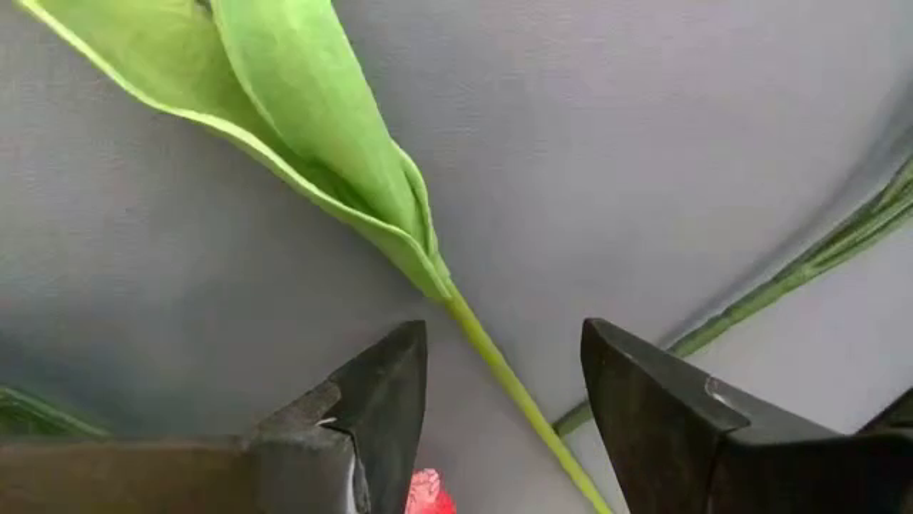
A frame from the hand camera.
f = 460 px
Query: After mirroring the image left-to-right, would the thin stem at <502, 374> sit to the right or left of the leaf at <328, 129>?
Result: left
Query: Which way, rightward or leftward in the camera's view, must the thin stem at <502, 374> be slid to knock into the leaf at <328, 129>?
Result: leftward
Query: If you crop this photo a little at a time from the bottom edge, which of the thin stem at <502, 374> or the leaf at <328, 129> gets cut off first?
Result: the thin stem
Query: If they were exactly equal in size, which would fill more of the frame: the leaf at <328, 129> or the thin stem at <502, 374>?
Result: the leaf
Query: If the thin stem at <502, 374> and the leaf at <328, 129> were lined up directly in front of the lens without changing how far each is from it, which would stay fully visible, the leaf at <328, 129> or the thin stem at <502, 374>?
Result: the leaf
